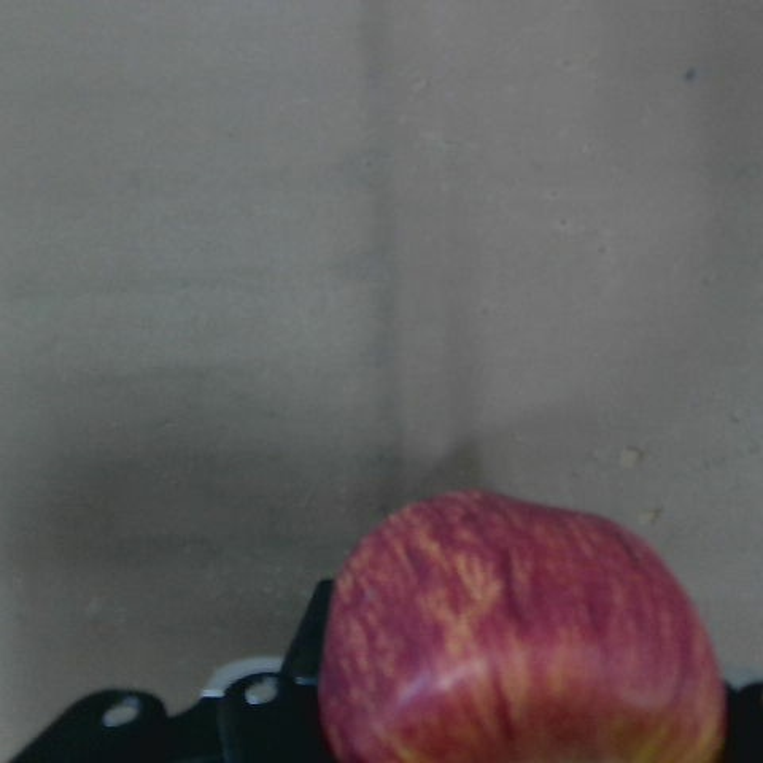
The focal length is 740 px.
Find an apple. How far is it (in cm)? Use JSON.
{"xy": [506, 628], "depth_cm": 9.6}
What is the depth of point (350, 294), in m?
0.148
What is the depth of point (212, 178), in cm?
14.6
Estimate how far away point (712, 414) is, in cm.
15.0
